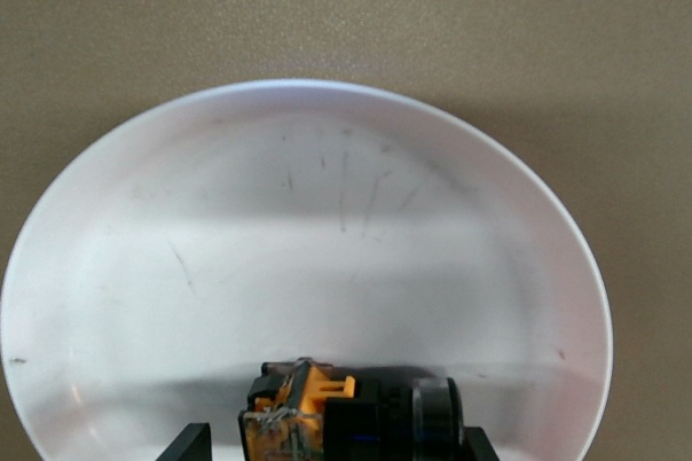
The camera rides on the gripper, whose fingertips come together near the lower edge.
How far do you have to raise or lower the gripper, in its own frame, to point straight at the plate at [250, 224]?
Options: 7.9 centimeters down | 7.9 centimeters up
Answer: 7.9 centimeters up
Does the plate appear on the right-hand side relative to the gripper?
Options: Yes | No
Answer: No
